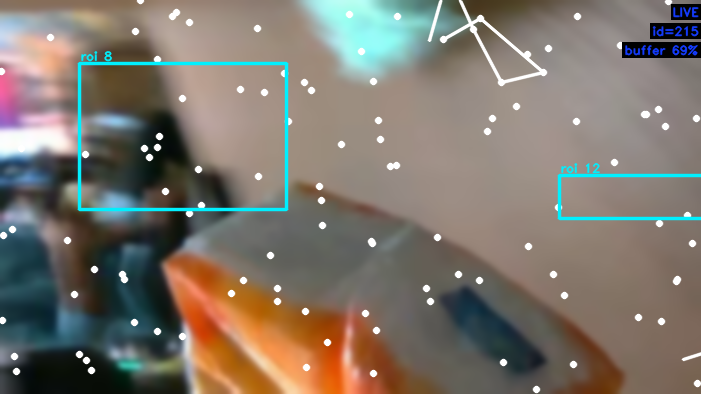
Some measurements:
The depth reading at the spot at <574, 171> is 0.6 feet.
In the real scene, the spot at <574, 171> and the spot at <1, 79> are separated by 8.8 feet, point to point.
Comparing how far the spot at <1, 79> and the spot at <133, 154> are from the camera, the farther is the spot at <1, 79>.
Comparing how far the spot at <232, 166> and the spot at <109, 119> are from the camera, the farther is the spot at <109, 119>.
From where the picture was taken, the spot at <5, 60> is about 8.5 feet away.
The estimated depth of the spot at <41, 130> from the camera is 8.6 feet.
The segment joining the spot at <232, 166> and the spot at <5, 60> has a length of 7.6 feet.
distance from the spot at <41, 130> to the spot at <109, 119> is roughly 1.2 feet
